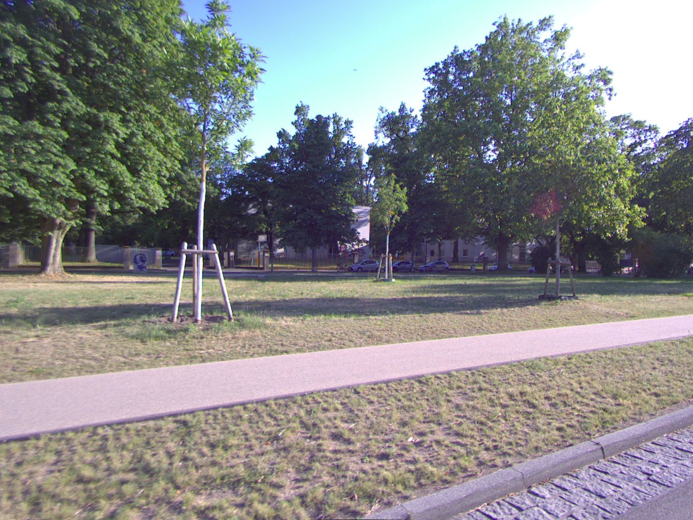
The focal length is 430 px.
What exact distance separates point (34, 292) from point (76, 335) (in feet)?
26.4

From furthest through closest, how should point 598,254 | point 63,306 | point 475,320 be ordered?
1. point 598,254
2. point 63,306
3. point 475,320

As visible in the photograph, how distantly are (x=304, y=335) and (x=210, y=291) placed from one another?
8.35 meters

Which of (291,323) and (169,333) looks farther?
(291,323)

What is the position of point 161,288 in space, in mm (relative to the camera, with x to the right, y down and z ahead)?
(-6214, 939, 14609)

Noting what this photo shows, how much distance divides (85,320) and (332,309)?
4973 mm

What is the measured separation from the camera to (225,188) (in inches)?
2356

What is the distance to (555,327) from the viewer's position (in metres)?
8.28

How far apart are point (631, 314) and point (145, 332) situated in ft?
37.3

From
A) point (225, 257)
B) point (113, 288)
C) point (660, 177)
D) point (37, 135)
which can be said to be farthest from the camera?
point (225, 257)

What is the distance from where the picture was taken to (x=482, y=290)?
16476mm

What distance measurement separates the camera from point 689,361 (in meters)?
6.21

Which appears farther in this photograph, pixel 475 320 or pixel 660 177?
pixel 660 177

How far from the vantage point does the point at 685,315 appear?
1069 cm

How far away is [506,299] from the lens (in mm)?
12181

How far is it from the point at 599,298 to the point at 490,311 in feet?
17.3

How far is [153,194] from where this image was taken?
19.7 meters

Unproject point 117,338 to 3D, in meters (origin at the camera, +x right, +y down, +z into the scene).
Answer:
(-3.25, 1.07, 6.18)

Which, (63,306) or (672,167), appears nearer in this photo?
(63,306)

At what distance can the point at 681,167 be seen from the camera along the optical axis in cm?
1643

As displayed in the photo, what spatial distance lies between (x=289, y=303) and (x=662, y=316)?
9527mm

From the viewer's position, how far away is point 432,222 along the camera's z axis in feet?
118

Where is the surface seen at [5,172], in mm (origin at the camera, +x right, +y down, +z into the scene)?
(-11156, -2739, 14468)
